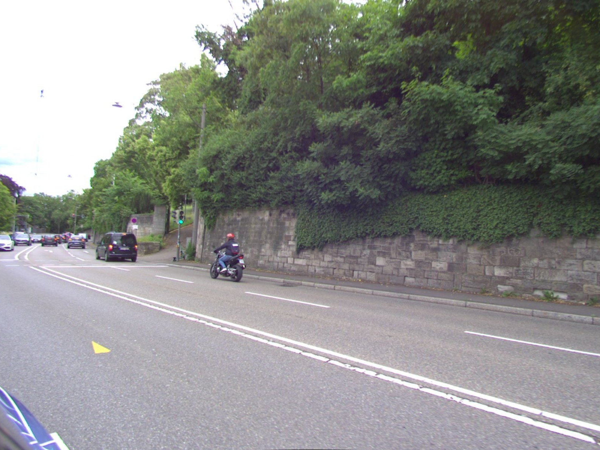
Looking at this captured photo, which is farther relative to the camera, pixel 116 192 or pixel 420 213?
pixel 116 192

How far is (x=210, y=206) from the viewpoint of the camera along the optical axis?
21254 mm

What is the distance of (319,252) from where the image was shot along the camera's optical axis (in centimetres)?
1479

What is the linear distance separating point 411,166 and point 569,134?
4141 mm

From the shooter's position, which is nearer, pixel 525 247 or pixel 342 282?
pixel 525 247

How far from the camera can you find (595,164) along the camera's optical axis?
8.25m

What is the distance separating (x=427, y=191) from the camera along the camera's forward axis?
11.5 metres

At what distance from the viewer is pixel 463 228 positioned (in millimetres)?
10695

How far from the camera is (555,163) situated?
899 cm

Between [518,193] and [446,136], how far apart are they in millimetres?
2454

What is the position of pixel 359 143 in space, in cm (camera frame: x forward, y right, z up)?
(1293, 207, 274)

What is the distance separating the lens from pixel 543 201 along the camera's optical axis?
932 cm

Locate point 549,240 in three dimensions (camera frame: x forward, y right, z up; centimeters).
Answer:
(926, 634, -40)

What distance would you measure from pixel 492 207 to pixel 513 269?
66.7 inches

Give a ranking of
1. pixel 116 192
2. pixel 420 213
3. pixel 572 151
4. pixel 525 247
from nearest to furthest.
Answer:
pixel 572 151, pixel 525 247, pixel 420 213, pixel 116 192

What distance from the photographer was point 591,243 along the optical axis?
8.64 m

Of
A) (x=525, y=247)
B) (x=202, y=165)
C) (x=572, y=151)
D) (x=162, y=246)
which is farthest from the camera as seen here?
(x=162, y=246)

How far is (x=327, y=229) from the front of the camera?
14.4 m

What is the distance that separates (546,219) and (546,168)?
51.3 inches

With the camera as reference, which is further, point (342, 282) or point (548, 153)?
point (342, 282)

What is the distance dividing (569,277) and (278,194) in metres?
11.1

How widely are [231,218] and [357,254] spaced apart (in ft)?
28.7

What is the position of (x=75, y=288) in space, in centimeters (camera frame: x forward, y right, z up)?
(986, -576, -158)
